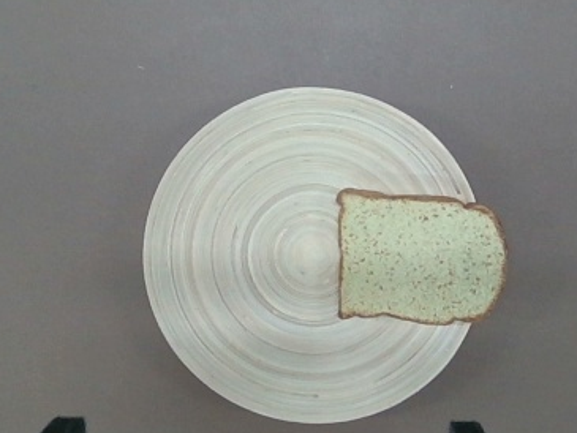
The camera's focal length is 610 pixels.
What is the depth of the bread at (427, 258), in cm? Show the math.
True size ≈ 13.9 cm
Opposite edges: (340, 253), (506, 263)
Size in pixels = √((506 - 340)² + (263 - 253)²) = 166 px
Distance from the camera = focal length × true size / size in pixels = 610 × 13.9 / 166 = 51.1 cm
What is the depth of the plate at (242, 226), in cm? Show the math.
True size ≈ 29.9 cm
Opposite edges: (299, 420), (315, 87)
Size in pixels = √((315 - 299)² + (420 - 87)²) = 333 px
Distance from the camera = focal length × true size / size in pixels = 610 × 29.9 / 333 = 54.8 cm
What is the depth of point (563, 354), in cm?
57.0
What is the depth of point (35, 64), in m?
0.56
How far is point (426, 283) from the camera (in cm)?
52.1
